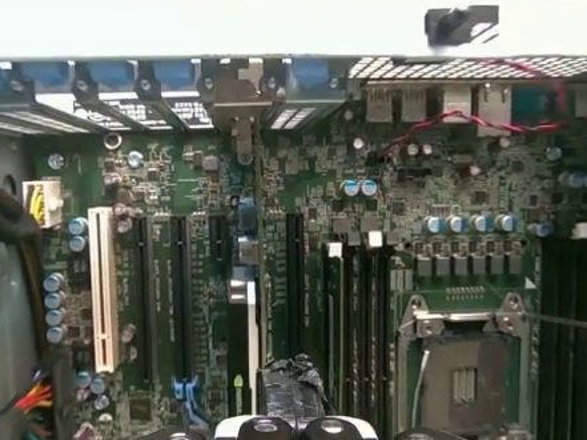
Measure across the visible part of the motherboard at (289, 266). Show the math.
Actual span ≈ 27.4 cm
Opposite edges: (44, 262), (541, 272)
Span in the image = √((541 - 44)² + (272 - 262)²) = 497 px
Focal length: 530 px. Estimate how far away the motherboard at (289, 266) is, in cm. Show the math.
Depth = focal length × actual span / span in the image = 530 × 27.4 / 497 = 29.2 cm
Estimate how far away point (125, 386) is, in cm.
28.8
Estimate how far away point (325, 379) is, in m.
0.29
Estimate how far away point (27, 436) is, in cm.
24.4
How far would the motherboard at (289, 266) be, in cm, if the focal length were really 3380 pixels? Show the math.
Depth = focal length × actual span / span in the image = 3380 × 27.4 / 497 = 186.3 cm
